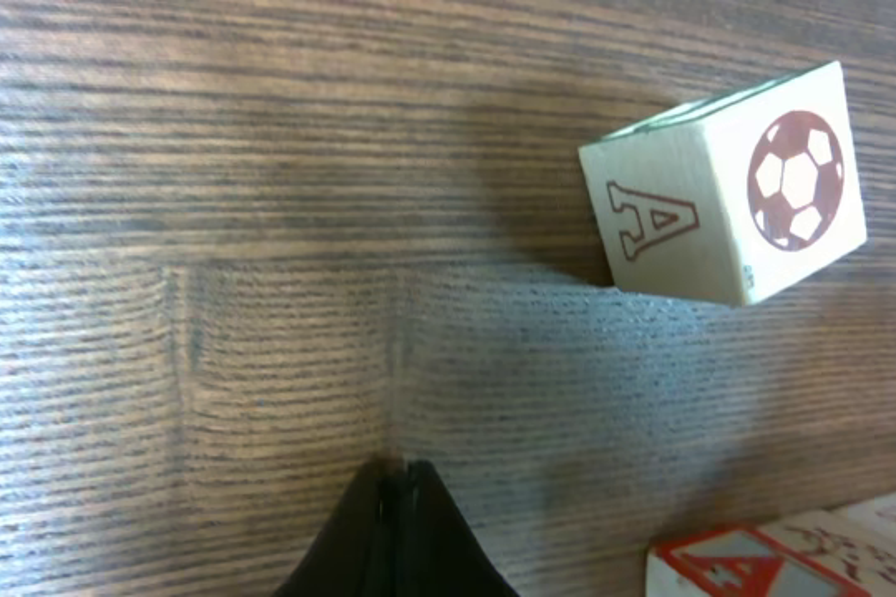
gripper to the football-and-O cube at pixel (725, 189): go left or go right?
right
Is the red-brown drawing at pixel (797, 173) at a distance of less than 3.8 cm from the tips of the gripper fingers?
no
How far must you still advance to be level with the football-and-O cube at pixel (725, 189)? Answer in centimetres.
0.8 cm
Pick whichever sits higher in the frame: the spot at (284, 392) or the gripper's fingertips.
the spot at (284, 392)
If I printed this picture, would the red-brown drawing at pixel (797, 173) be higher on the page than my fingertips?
yes
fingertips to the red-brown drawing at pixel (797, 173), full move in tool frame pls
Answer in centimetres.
6.3 cm right, 5.3 cm up and 1.2 cm forward
